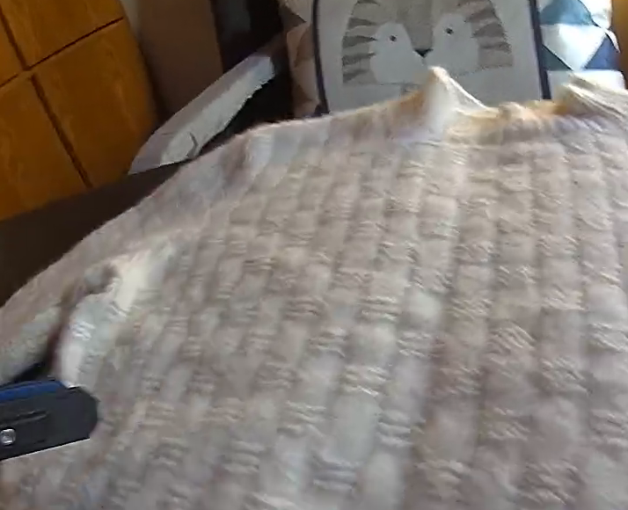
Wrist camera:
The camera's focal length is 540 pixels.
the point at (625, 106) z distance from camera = 28.8 centimeters.
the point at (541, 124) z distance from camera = 29.6 centimeters.
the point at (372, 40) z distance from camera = 78.7 centimeters.
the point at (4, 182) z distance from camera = 97.4 centimeters.
